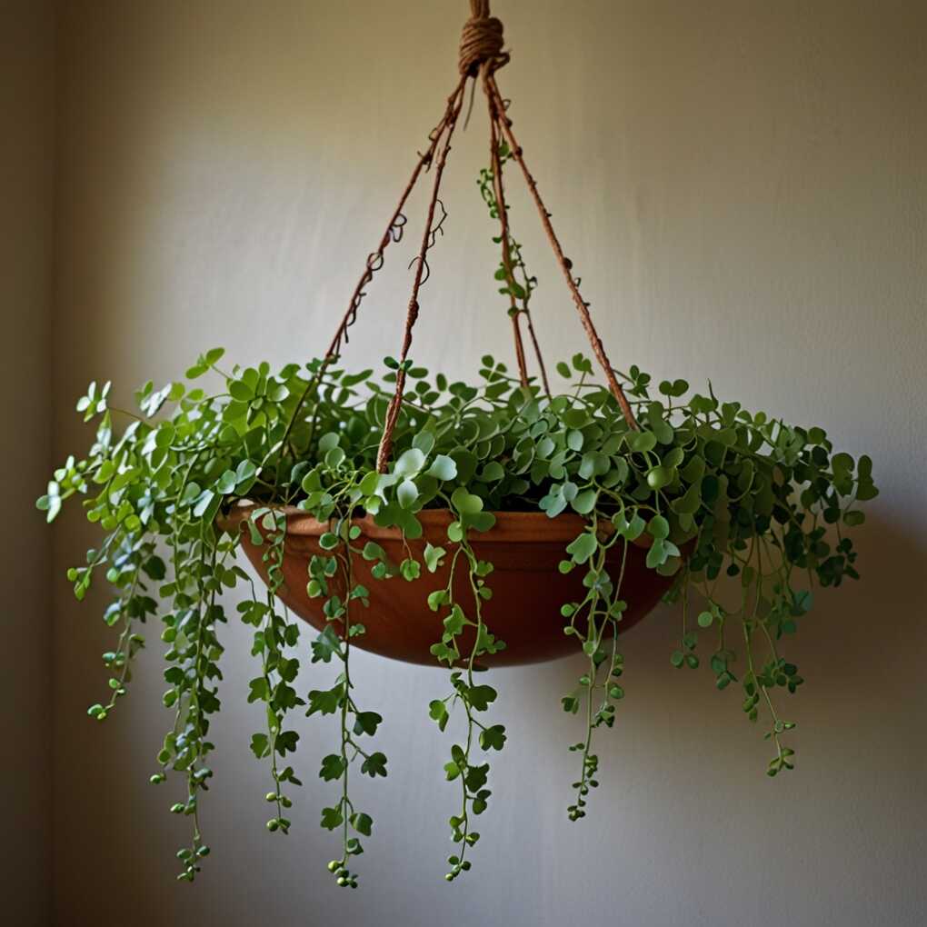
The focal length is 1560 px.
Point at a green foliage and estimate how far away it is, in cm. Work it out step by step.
Position in the image: (472, 471)
Endpoints: (70, 574), (862, 523)
Span in pixels = sqrt((862 - 70)**2 + (574 - 523)**2) = 794 px
Physical span ~ 63.1 cm
Distance = focal length * physical span / span in pixels = 1560 * 63.1 / 794 = 124.0 cm
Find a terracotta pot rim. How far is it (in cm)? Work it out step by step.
Position in the image: (437, 521)
Endpoints: (221, 518), (610, 526)
Span in pixels = sqrt((610 - 221)**2 + (526 - 518)**2) = 389 px
Physical span ~ 28.4 cm
Distance = focal length * physical span / span in pixels = 1560 * 28.4 / 389 = 113.9 cm
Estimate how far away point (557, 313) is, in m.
1.613
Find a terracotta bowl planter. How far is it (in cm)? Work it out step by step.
Position in the image: (510, 584)
Endpoints: (254, 565), (662, 595)
Span in pixels = sqrt((662 - 254)**2 + (595 - 565)**2) = 409 px
Physical span ~ 30.7 cm
Distance = focal length * physical span / span in pixels = 1560 * 30.7 / 409 = 117.1 cm
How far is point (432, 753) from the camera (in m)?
1.646
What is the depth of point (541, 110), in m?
1.633
